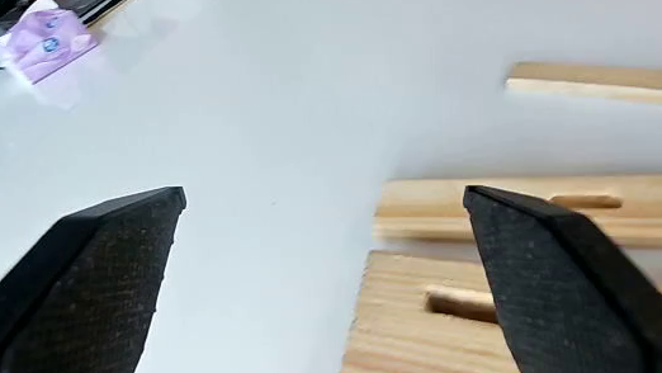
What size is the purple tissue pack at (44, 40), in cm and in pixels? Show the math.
Real span ≈ 12.1 cm
Endpoints: (11, 69), (76, 15)
Span in the image = √((76 - 11)² + (69 - 15)²) = 85 px
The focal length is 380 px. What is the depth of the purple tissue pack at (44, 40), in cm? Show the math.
Distance = focal length · real span / span in the image = 380 · 12.1 / 85 = 54.1 cm
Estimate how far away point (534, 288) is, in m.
0.068
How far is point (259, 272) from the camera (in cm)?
24.7
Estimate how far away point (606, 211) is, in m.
0.195
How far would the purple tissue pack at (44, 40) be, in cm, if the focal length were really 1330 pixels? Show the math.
Distance = focal length · real span / span in the image = 1330 · 12.1 / 85 = 189.3 cm
